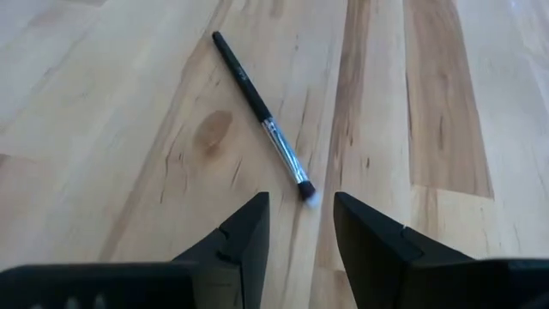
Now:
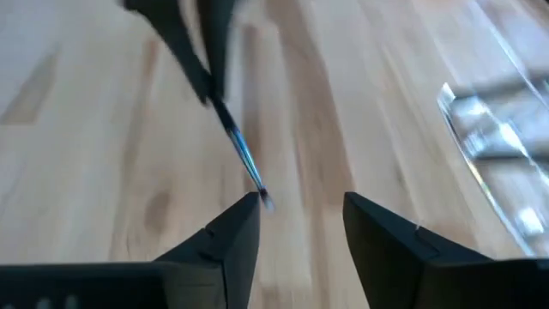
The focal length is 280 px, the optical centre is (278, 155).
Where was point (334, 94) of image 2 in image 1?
[469, 50]
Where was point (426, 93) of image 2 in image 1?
out of view
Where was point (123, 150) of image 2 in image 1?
[188, 54]
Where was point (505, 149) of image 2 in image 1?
out of view
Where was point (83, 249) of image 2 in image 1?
[113, 150]
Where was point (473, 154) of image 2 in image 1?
out of view
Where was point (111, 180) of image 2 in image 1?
[166, 82]
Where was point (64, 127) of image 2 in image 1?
[130, 17]
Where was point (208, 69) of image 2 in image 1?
moved
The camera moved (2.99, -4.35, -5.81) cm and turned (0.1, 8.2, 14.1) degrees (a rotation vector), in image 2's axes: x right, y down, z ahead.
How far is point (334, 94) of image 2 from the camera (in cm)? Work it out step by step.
Same point in image 1: (469, 50)
Lens distortion: small
Without the rotation = (469, 50) rotated by (-0.1, -8.2, -14.1) degrees = (388, 23)
Shift in y = 23 - 94 = -71 px
Pixels from centre = 23 - 155 = -132 px
Depth = (focal length * move down - pixels from centre * move ahead) / shift = (280 * (-4.35) - (-132) * (-5.81)) / (-71) = (-1218 - 766.92) / (-71) = -1984.92 / (-71) = 28.0 cm
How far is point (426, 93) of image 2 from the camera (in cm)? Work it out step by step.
Same point in image 1: out of view, so can't triangulate
Depth: about 27.8 cm
